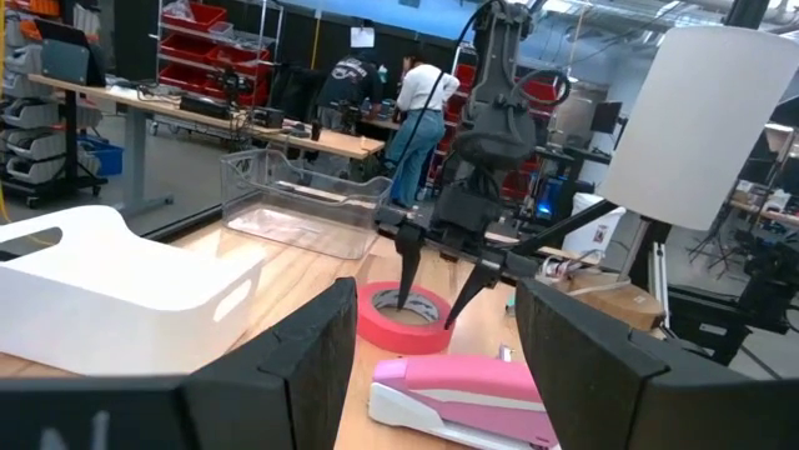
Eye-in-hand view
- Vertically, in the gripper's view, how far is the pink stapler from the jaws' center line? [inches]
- Move 6.8 in down.
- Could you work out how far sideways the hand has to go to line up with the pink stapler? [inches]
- 1.5 in to the right.
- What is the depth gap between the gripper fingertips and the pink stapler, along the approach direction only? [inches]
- About 5.9 in along the axis.
